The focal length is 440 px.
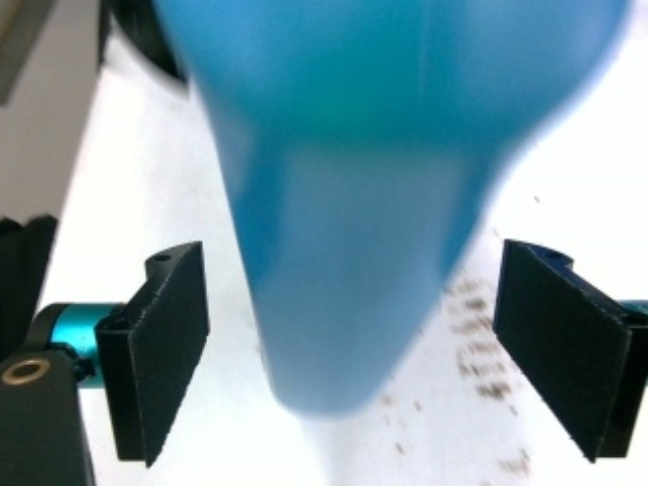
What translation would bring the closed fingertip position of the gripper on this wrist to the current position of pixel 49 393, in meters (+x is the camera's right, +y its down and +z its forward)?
(-0.040, 0.014, -0.056)

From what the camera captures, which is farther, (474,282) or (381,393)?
(474,282)

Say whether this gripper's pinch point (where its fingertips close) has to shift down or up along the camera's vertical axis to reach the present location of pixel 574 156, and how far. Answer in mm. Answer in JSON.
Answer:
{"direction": "up", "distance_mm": 64}

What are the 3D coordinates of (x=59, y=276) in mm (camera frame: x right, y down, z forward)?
(-149, 19, 241)

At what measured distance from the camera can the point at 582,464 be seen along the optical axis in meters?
0.205

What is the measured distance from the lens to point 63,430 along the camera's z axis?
2.02 inches

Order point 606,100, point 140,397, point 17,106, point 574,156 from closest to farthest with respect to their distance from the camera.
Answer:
point 140,397
point 574,156
point 606,100
point 17,106

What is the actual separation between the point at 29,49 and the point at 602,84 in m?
1.584

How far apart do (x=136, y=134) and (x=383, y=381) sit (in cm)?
22.7

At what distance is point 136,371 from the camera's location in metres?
0.067

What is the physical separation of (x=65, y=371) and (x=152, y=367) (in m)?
0.015

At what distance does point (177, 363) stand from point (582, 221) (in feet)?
0.881

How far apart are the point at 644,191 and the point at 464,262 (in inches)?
5.33

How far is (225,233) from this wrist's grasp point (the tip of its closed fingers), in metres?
0.160

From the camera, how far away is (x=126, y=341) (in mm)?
65

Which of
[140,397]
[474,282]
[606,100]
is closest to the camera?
[140,397]

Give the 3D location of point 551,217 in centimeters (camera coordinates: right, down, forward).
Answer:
(13.9, -1.6, 27.5)

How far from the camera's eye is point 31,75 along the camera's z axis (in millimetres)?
1273

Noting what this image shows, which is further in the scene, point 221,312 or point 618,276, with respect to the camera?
point 618,276

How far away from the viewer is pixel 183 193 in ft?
0.894

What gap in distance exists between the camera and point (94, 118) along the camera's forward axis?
0.996 feet

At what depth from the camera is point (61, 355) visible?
0.064 meters

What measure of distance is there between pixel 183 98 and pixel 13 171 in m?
1.046

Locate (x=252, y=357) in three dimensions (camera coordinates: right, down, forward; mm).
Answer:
(-37, 58, 222)

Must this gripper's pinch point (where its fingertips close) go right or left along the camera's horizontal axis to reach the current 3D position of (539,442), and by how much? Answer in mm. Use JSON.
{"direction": "right", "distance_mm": 97}

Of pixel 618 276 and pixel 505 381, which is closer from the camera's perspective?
pixel 505 381

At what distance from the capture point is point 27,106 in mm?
1210
